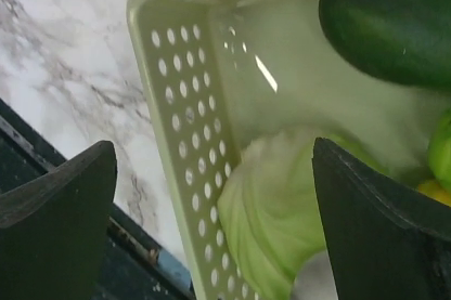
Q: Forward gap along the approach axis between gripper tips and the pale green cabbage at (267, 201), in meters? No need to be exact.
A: about 0.01 m
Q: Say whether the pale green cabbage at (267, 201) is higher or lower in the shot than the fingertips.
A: lower
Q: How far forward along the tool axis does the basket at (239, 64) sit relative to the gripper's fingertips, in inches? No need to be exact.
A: about 4 in
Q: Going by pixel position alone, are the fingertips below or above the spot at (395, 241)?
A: above
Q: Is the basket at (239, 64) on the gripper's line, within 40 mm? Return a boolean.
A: false
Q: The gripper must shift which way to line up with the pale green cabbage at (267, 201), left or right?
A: right
